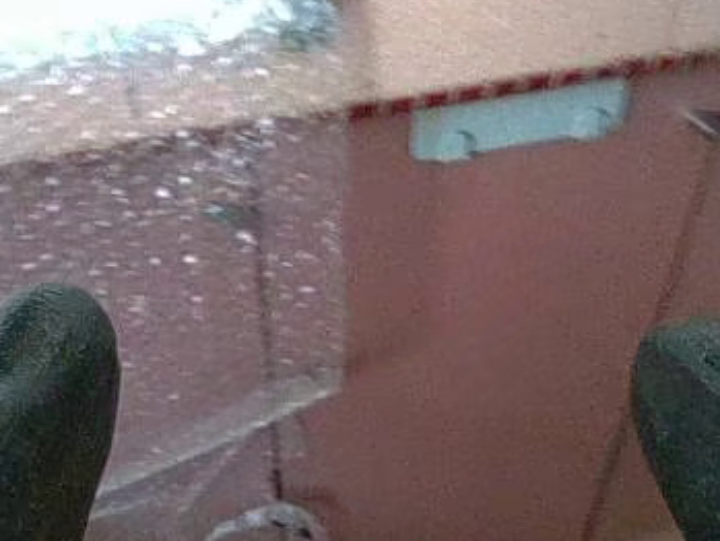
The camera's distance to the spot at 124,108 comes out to 35.6 centimeters.
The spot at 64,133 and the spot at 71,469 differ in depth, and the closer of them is the spot at 71,469.
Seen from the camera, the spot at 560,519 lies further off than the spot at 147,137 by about 47.9 centimeters.
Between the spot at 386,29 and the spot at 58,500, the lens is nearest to the spot at 58,500.
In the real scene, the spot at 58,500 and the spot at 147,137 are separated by 31.2 centimeters, point to point.
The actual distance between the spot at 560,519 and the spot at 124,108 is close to 66.3 centimeters.
